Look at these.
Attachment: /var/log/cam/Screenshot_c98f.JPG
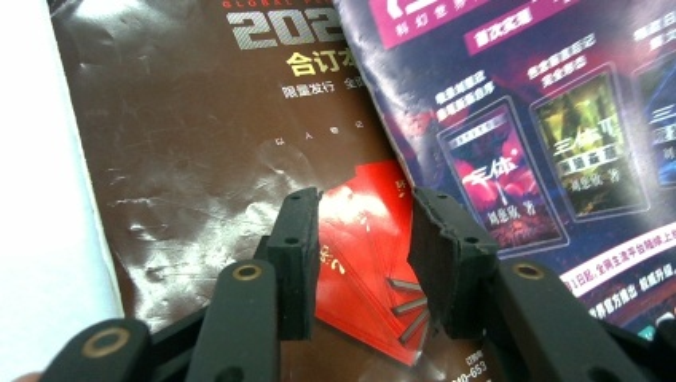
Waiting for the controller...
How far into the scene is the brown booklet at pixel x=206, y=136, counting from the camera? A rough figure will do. approximately 13 centimetres
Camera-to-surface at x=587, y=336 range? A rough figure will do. approximately 5 centimetres
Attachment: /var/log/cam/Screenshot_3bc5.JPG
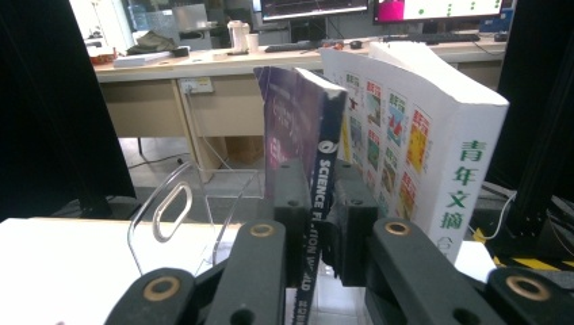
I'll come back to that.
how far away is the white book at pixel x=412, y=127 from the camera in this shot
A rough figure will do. approximately 16 centimetres
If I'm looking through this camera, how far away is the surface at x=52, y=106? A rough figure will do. approximately 130 centimetres
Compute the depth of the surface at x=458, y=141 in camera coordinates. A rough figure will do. approximately 11 centimetres
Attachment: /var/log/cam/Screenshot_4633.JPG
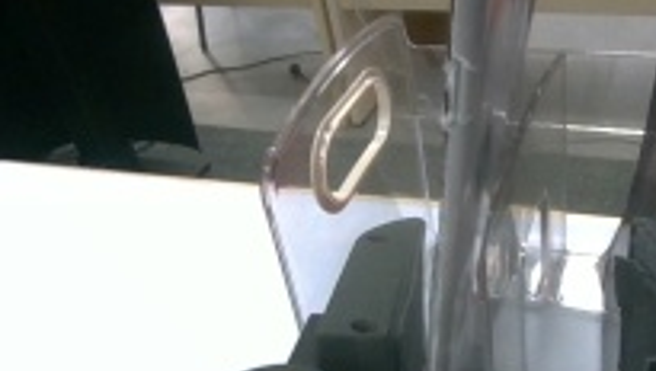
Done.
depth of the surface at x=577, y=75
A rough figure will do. approximately 32 centimetres
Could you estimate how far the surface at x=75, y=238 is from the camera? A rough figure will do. approximately 50 centimetres
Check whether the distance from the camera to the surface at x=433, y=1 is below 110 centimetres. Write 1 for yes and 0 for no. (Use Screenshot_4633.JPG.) 0
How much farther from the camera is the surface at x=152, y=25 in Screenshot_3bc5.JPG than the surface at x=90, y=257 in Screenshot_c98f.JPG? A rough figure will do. 437 centimetres
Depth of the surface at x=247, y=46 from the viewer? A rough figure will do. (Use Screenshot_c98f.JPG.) approximately 16 centimetres
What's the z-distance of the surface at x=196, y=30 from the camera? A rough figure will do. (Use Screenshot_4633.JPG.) approximately 268 centimetres
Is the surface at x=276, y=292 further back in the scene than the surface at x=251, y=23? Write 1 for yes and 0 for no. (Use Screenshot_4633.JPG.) 0
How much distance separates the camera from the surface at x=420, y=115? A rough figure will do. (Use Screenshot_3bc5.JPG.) approximately 14 centimetres
